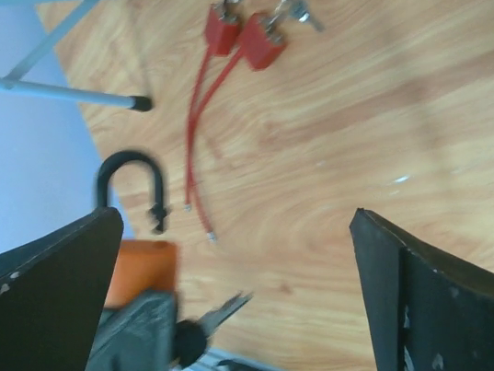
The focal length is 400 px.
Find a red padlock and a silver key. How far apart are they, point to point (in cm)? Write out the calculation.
Red padlock: at (263, 42), depth ~ 29.7 cm
Silver key: at (301, 15), depth ~ 28.5 cm
Gap in the image plane ~ 3.1 cm
Depth gap = 29.7 - 28.5 = 1.2 cm
Straight-line distance = sqrt(gap in the image plane**2 + depth gap**2) = sqrt(3.1**2 + 1.2**2) = 3.3 cm
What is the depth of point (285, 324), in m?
0.44
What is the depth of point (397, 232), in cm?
11.0
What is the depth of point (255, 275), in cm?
45.1
